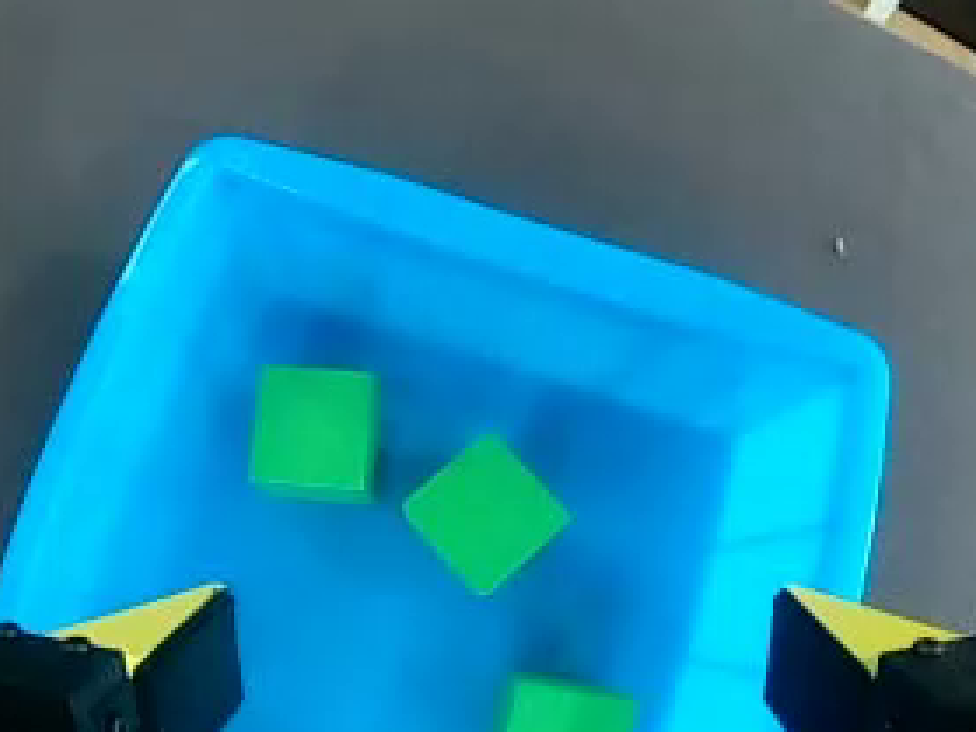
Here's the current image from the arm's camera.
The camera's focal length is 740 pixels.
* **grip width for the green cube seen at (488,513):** 1.1 in
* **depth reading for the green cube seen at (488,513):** 6.6 in
